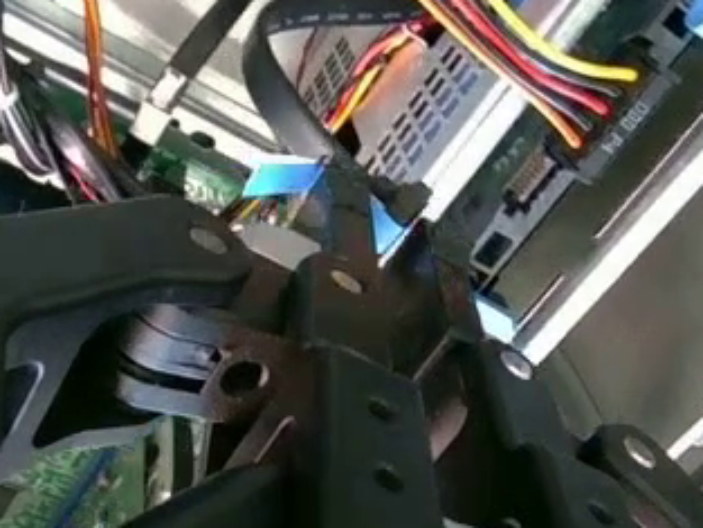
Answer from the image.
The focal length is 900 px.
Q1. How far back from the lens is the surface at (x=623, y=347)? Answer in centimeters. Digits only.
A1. 26.8

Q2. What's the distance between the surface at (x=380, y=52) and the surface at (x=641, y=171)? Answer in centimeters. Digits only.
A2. 8.5

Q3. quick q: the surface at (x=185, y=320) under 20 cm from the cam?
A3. yep

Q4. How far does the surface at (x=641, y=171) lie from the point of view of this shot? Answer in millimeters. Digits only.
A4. 182

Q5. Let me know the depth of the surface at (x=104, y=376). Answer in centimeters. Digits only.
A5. 10.3

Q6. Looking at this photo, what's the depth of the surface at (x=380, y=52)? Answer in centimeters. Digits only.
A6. 23.9

